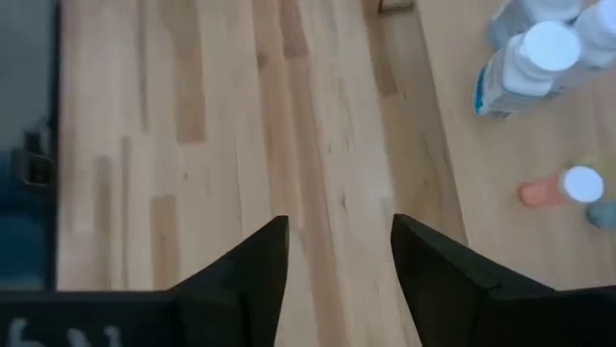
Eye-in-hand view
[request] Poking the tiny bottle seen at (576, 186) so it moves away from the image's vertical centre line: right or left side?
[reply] Left
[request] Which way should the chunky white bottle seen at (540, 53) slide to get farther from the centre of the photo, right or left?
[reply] Right
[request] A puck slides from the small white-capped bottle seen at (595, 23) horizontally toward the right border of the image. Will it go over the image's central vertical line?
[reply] No
